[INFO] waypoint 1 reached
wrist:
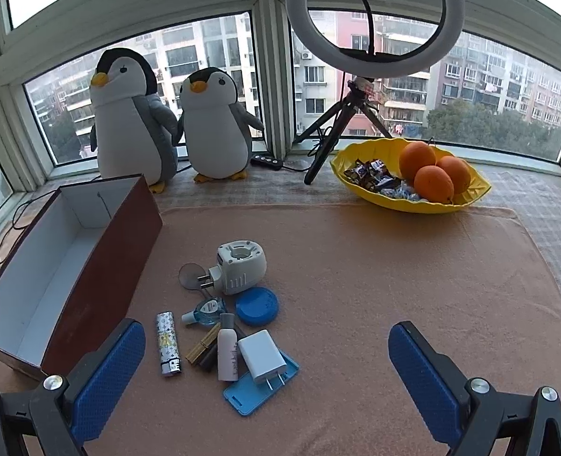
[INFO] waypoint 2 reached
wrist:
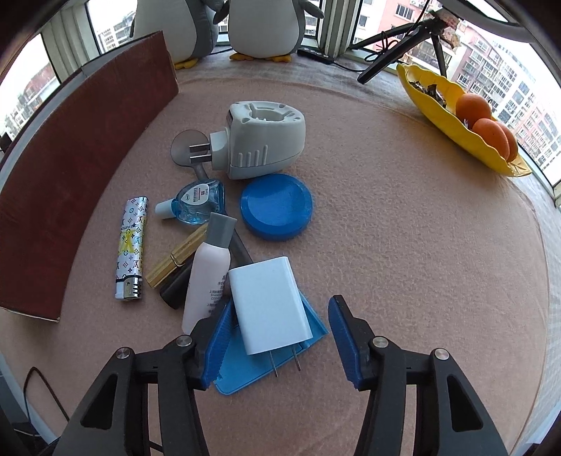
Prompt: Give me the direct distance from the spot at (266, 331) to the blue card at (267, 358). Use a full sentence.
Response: From the spot at (266, 331) to the blue card at (267, 358) it is 2.9 cm.

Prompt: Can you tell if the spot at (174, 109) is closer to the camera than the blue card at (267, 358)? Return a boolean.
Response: false

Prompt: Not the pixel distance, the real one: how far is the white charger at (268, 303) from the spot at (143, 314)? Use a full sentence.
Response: Going straight from the white charger at (268, 303) to the spot at (143, 314) covers 9.4 cm.

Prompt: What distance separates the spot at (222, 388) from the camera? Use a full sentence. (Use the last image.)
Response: The distance from the camera to the spot at (222, 388) is 10.7 cm.

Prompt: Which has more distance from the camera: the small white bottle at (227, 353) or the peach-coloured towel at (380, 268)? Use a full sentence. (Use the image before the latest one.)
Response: Comparing how far the peach-coloured towel at (380, 268) and the small white bottle at (227, 353) are from the camera, the farther is the peach-coloured towel.

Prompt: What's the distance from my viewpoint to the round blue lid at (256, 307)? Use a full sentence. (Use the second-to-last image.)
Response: Relative to the camera, the round blue lid at (256, 307) sits at a depth of 32.3 cm.

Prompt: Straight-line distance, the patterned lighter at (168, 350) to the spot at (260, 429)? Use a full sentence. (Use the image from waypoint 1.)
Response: The direct distance between the patterned lighter at (168, 350) and the spot at (260, 429) works out to 13.5 cm.

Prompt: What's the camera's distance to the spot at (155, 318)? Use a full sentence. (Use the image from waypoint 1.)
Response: The z-distance from the camera to the spot at (155, 318) is 32.9 cm.

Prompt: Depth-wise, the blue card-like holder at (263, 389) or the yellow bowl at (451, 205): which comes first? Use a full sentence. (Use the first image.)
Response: Between the blue card-like holder at (263, 389) and the yellow bowl at (451, 205), the lens is nearest to the blue card-like holder.

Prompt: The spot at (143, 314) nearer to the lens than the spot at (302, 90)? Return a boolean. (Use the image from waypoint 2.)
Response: true

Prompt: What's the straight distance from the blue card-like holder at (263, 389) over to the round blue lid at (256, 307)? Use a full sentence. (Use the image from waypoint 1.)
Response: The Euclidean distance from the blue card-like holder at (263, 389) to the round blue lid at (256, 307) measures 9.6 cm.

